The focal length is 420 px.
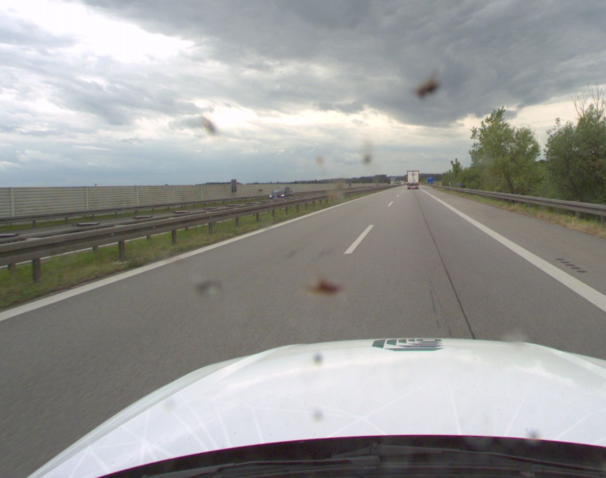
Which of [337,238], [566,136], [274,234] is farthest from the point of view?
[566,136]

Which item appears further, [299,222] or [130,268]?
[299,222]

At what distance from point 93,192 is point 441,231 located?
2598cm

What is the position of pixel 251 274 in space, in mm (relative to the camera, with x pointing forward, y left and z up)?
(7611, 756, -558)

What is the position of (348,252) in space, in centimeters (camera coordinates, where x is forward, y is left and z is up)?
(929, -104, -28)

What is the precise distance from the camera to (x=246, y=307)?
5.67 metres

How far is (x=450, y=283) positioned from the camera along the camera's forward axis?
237 inches

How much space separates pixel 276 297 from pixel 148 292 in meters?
2.00

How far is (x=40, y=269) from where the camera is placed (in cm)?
924

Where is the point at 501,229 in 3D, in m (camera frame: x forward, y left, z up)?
(11.96, -6.03, 0.21)

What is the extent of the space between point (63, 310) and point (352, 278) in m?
3.65

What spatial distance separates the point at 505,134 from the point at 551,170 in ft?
52.2

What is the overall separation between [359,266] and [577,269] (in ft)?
12.2

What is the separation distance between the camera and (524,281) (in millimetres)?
5814

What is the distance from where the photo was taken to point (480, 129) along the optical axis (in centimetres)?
4470

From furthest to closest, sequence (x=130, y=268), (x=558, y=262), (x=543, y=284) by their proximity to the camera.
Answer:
(x=130, y=268), (x=558, y=262), (x=543, y=284)

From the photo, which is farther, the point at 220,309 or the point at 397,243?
the point at 397,243

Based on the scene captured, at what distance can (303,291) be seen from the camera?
20.3 feet

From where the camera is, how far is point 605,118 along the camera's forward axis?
18.3m

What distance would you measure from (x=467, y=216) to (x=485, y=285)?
11.8m

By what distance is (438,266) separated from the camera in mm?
7241

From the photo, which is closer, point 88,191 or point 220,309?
point 220,309

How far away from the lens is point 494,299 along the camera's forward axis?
516 cm
